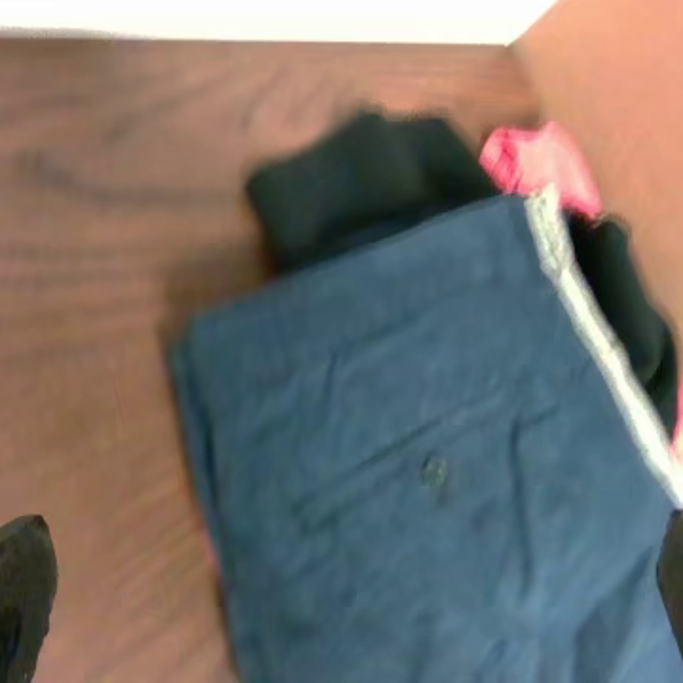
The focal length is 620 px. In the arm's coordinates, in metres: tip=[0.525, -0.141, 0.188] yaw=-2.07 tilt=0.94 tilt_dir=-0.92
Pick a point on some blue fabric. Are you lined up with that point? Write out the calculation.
Blue fabric: at (435, 501)
Spot straight below the gripper: (122, 584)
Offset right in the image ≈ 0.133 m
Offset up in the image ≈ 0.041 m
Image right, in the arm's axes = (cos(yaw), sin(yaw)) = (cos(-2.07), sin(-2.07)) = (-0.479, -0.878)
Image up, in the arm's axes = (-sin(yaw), cos(yaw)) = (0.878, -0.479)
Move = offset right * image right + offset up * image up = 0.133 * (-0.479, -0.878) + 0.041 * (0.878, -0.479) = (-0.028, -0.136) m
Target = tip + move = (0.525, -0.141) + (-0.028, -0.136) = (0.497, -0.277) m
Distance to move = sqrt((-0.028)^2 + (-0.136)^2) = 0.139 m
Lined up (within 0.02 m)? 0.139 >= 0.02, so no
